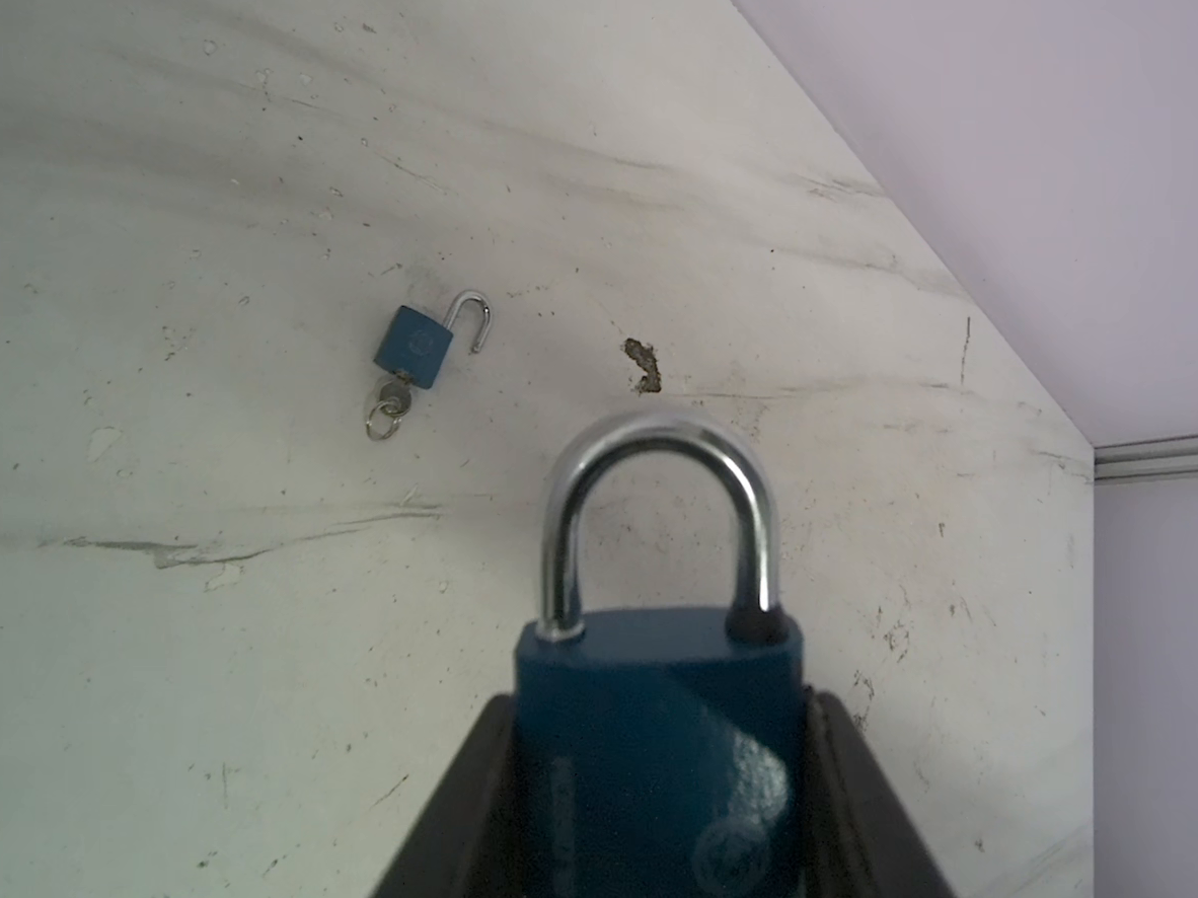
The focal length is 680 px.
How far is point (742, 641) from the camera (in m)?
0.09
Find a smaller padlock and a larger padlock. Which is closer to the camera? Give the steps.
Smaller padlock: at (417, 340), depth ~ 28.1 cm
Larger padlock: at (660, 698), depth ~ 8.4 cm
Compare the depths: 8.4 < 28.1
Closer: larger padlock
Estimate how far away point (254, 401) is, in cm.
24.9
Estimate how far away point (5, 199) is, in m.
0.22
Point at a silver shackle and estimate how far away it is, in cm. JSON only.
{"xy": [680, 432], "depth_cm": 8.9}
